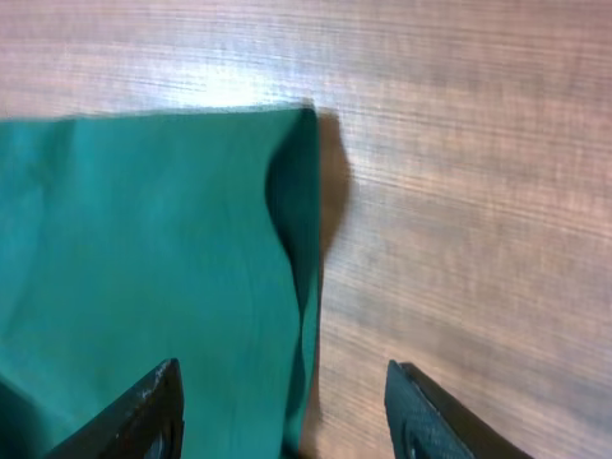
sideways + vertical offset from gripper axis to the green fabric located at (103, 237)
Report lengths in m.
Left by 0.102 m; down by 0.024 m.

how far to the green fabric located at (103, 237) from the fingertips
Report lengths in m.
0.162 m.

